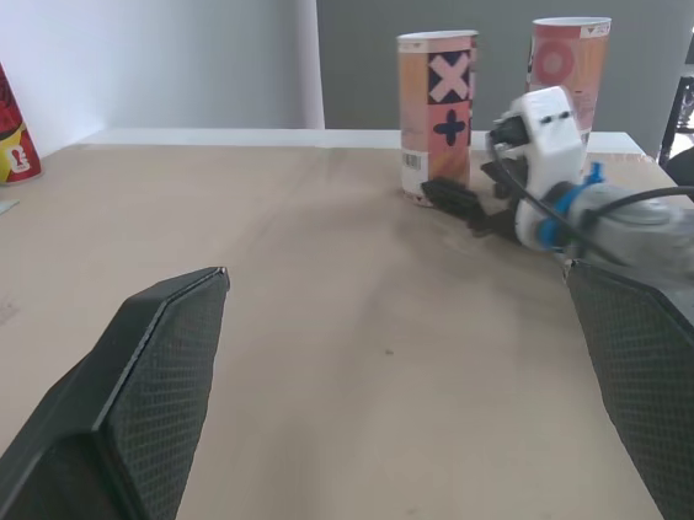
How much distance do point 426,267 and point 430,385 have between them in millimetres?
136

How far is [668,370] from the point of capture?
68 millimetres

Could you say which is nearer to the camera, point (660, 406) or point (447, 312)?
point (660, 406)

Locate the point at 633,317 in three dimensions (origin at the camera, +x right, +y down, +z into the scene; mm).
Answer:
(46, 9, 76)

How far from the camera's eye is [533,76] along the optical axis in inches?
17.56

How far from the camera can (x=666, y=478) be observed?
68 mm

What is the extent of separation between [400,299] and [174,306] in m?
0.29

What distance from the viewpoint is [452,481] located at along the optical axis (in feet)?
0.72

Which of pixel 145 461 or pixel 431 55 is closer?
pixel 145 461

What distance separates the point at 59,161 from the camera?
28.90 inches

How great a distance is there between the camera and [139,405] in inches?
2.44

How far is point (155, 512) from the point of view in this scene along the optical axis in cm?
6.4

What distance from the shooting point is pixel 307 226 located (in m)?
0.47

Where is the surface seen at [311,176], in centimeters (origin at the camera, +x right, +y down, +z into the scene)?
(-4.3, -10.2, 59.2)

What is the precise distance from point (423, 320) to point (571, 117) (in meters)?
0.19

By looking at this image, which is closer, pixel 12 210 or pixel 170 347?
pixel 170 347

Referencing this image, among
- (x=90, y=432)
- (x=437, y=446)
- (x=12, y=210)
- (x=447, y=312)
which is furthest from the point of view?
(x=12, y=210)

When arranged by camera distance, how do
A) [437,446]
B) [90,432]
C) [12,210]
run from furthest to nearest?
1. [12,210]
2. [437,446]
3. [90,432]

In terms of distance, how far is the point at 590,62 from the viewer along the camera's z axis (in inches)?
16.51

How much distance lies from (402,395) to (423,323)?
68mm

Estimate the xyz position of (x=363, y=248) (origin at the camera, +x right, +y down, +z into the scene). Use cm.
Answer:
(1.4, -1.0, 42.5)

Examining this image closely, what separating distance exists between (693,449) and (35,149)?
28.41 inches

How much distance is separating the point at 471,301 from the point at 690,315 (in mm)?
282
